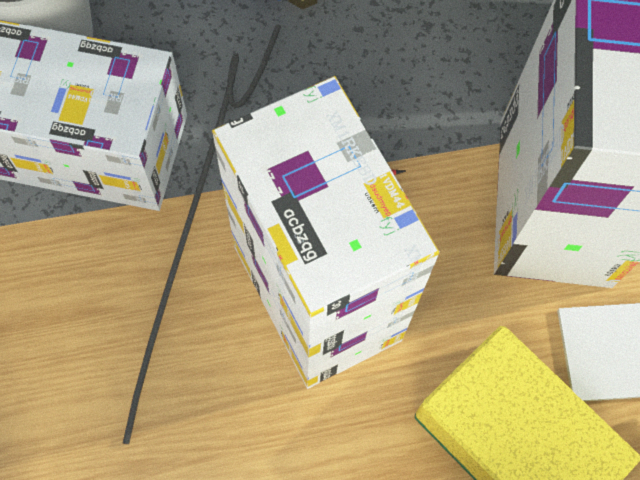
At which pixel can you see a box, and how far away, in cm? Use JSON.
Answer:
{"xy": [323, 229], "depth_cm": 38.8}

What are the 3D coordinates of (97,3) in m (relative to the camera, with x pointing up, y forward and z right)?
(0.157, 0.606, -0.147)

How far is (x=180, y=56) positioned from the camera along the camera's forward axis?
1.946ft

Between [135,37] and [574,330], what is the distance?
1.090 ft

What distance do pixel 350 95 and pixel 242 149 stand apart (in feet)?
0.655

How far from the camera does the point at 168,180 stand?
1.844 feet

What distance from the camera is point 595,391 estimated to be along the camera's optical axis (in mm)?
517

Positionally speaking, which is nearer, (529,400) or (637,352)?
(529,400)

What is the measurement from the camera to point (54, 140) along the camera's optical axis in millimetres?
488

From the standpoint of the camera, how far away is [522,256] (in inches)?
20.10

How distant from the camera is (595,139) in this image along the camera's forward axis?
387 mm

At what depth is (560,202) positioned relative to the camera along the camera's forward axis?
1.437ft

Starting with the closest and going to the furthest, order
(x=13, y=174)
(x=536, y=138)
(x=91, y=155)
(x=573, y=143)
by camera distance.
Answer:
(x=573, y=143) < (x=536, y=138) < (x=91, y=155) < (x=13, y=174)

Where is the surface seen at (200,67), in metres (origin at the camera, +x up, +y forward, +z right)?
(0.111, 0.591, -0.077)

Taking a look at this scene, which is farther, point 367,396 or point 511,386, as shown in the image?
point 367,396

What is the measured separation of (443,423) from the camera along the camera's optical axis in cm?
47.4

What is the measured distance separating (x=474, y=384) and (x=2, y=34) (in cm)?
32.2

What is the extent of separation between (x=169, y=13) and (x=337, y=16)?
11.1cm
